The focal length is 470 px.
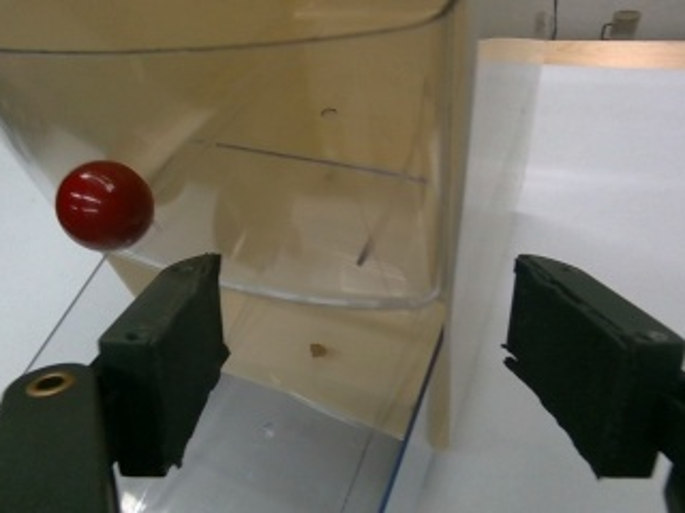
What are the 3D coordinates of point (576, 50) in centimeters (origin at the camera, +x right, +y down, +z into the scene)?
(20.1, -17.8, 40.3)

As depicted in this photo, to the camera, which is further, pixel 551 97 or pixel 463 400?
pixel 551 97

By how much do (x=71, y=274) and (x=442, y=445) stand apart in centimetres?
25.1

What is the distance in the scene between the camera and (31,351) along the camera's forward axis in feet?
0.843

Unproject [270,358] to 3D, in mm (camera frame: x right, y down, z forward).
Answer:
(-35, 49, 225)

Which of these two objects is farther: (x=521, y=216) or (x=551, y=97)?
(x=551, y=97)

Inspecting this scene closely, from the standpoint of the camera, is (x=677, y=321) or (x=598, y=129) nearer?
(x=677, y=321)

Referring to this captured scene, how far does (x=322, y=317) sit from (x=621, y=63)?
327 mm

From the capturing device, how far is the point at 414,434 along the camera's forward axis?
0.189 m

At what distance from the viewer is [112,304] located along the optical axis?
0.270 m

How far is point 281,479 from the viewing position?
0.609 ft

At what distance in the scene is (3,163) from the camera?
428 mm

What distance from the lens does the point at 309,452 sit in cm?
19.2

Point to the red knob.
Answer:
(103,204)

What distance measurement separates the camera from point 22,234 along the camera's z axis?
340 mm

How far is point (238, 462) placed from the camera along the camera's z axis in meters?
0.194

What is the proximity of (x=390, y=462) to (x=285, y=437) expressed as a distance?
0.046 meters
